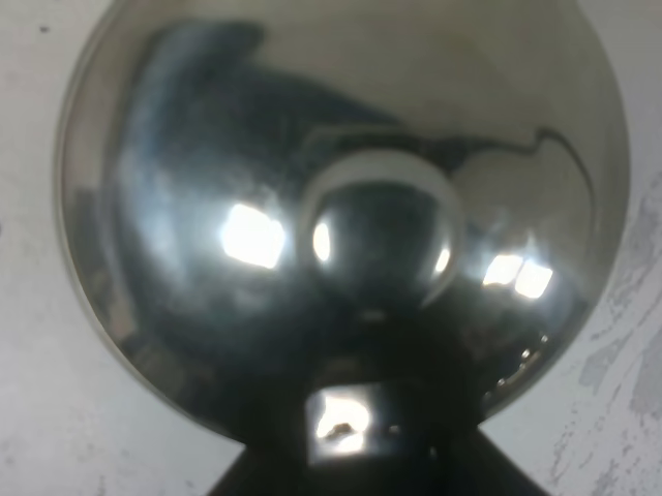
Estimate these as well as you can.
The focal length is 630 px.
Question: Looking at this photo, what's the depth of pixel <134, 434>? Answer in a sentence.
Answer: I'd say 7.7 inches.

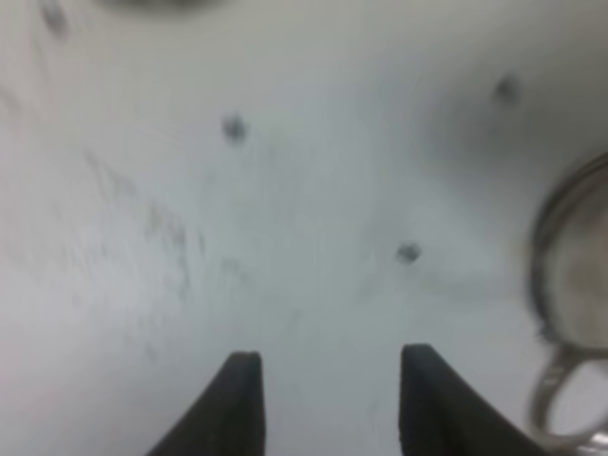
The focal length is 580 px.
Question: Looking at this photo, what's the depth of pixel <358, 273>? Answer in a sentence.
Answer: I'd say 9.8 inches.

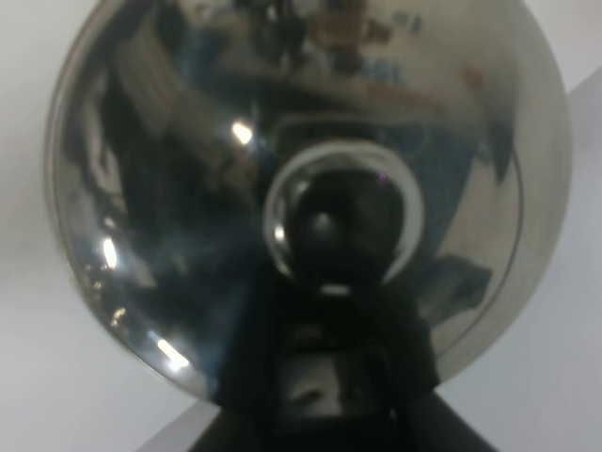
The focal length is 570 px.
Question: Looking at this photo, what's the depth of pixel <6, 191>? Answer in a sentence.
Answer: I'd say 8.5 inches.

